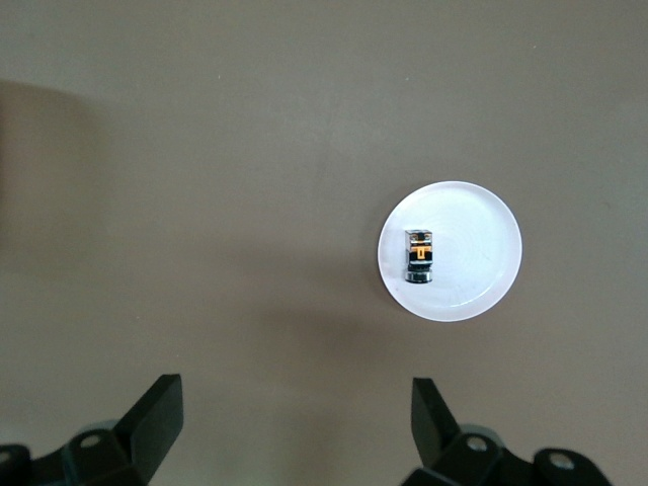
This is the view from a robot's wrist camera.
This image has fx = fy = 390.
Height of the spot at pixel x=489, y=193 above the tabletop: 1.5 centimeters.
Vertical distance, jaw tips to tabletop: 37.4 centimeters.
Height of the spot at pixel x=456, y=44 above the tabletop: 0.0 centimeters.
